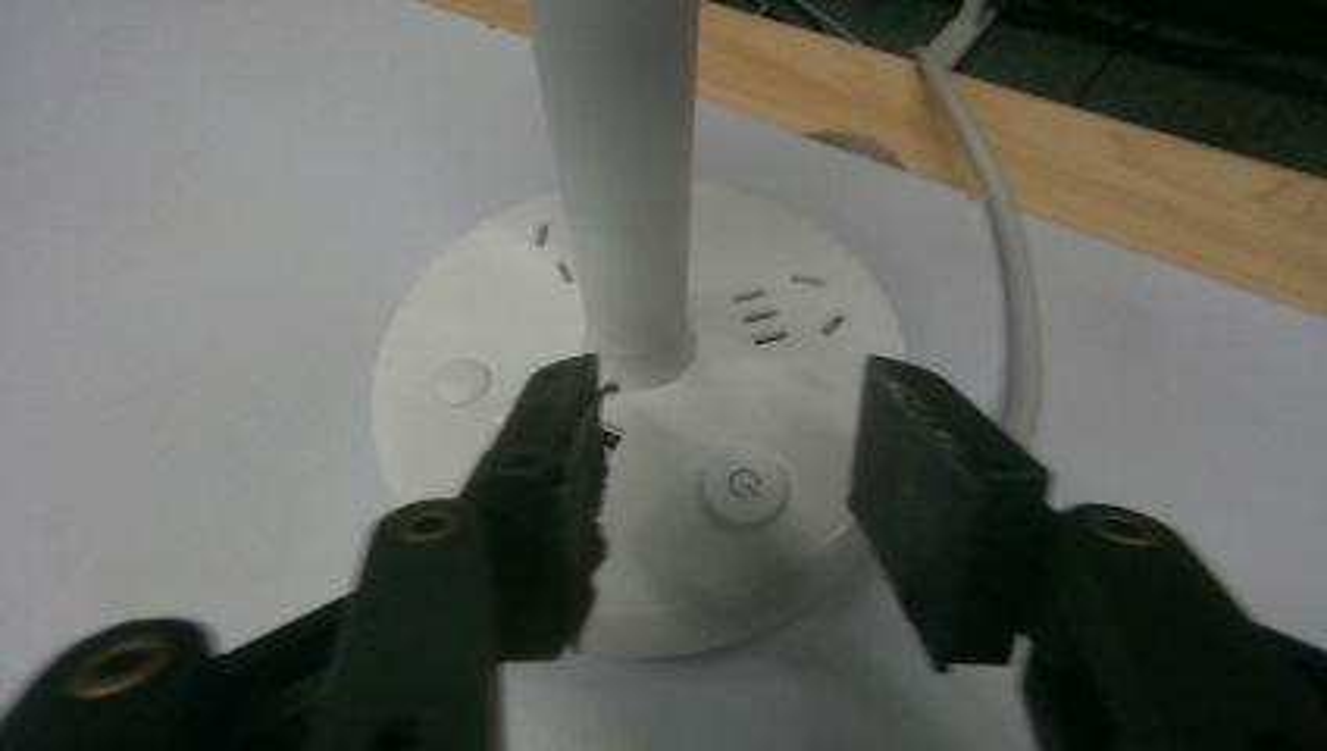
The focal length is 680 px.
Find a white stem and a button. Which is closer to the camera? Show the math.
White stem: pixel (614, 48), depth ≈ 8.5 cm
Button: pixel (743, 483), depth ≈ 12.8 cm
Depths: 8.5 < 12.8
Closer to the camera: white stem
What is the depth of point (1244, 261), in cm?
23.2
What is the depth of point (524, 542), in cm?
7.3
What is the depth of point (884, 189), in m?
0.22
